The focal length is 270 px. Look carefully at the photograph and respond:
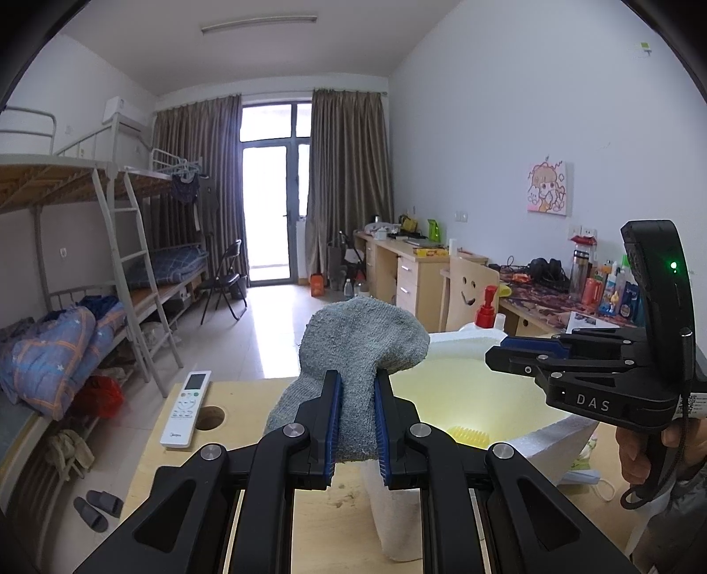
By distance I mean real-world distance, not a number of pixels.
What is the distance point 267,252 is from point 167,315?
168.8cm

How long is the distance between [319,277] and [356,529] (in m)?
3.118

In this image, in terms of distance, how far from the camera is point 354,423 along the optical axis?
0.341ft

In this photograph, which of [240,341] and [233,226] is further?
[233,226]

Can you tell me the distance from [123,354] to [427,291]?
2381 millimetres

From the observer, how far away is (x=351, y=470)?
291 millimetres

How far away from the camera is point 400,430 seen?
3.12 inches

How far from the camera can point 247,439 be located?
331 millimetres

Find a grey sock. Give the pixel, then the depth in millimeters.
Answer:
(358,349), 123 millimeters

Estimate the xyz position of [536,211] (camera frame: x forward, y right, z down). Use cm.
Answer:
(123.2, 103.4, -55.2)

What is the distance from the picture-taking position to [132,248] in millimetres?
2488

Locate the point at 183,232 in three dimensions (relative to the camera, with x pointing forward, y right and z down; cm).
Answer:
(302.8, -231.7, -101.4)

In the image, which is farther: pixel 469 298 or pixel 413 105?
pixel 413 105

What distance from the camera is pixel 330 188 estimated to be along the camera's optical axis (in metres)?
3.273

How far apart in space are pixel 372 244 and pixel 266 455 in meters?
2.709

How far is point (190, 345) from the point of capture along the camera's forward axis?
2.016 meters

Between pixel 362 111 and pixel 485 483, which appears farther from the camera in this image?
pixel 362 111

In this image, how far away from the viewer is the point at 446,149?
2047mm
